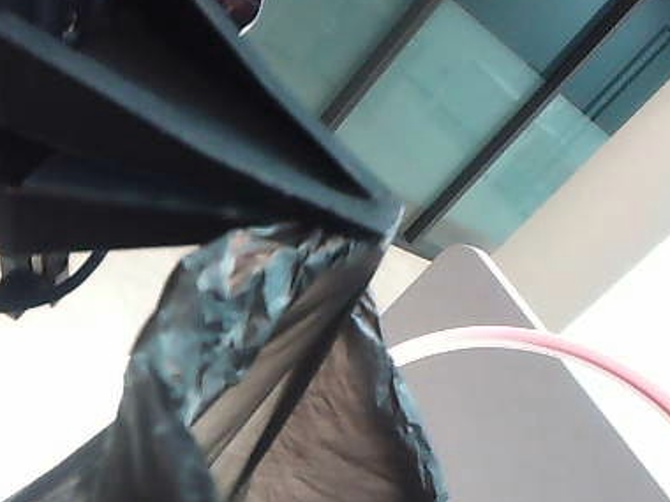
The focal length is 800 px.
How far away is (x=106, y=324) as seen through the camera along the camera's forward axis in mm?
2188

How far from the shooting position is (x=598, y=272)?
198.5 cm

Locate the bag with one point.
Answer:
(286, 474)

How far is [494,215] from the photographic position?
4594 millimetres

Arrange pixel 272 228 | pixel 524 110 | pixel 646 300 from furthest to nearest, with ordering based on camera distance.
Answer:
pixel 524 110 > pixel 646 300 > pixel 272 228

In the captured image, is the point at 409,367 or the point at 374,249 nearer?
the point at 374,249

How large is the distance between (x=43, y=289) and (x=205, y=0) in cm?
10.3

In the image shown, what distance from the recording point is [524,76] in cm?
408.6

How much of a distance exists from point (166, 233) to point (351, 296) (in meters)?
0.041

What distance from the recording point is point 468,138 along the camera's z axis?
4.182m

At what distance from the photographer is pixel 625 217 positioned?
2.067 m

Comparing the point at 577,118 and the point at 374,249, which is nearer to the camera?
the point at 374,249

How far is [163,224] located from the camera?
168mm

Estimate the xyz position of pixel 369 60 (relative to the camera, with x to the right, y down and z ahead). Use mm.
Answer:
(154, -848, 3668)

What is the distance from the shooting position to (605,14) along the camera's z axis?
159.78 inches

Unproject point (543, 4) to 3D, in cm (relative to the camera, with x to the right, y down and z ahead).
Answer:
(98.4, -115.8, 389.8)

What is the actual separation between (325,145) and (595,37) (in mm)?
4259

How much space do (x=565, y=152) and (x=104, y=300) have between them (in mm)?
3019
